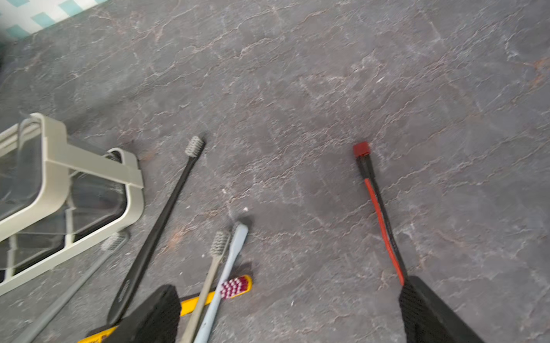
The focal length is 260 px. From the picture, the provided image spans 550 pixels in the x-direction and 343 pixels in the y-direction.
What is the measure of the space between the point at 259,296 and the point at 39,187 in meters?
0.19

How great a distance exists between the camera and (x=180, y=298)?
25.3cm

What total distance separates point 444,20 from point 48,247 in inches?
18.21

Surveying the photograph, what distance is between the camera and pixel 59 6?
18.14 inches

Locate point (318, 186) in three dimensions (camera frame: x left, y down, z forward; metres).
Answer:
(-0.040, 0.012, 0.242)

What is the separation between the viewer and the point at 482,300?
186mm

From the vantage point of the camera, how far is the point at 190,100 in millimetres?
314

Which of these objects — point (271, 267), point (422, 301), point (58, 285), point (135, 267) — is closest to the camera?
point (422, 301)

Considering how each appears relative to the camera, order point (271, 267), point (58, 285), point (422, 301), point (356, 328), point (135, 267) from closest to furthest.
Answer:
point (422, 301) → point (356, 328) → point (271, 267) → point (135, 267) → point (58, 285)

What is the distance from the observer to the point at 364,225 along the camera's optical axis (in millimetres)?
221

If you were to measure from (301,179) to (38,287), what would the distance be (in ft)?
1.02

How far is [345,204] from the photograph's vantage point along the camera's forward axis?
23.0 cm

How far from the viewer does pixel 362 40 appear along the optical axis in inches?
10.59

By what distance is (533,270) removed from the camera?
0.596ft

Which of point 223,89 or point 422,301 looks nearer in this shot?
point 422,301

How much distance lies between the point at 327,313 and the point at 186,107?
0.25 m

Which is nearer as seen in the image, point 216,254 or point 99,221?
point 216,254

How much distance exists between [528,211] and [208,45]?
35.8 centimetres

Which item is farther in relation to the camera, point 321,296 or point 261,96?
point 261,96

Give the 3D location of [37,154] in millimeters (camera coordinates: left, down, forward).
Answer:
(186, -13, 212)

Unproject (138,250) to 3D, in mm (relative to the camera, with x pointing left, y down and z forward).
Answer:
(141, 75, 281)

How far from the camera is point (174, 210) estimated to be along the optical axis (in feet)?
0.92

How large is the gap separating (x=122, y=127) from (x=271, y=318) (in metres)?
0.27
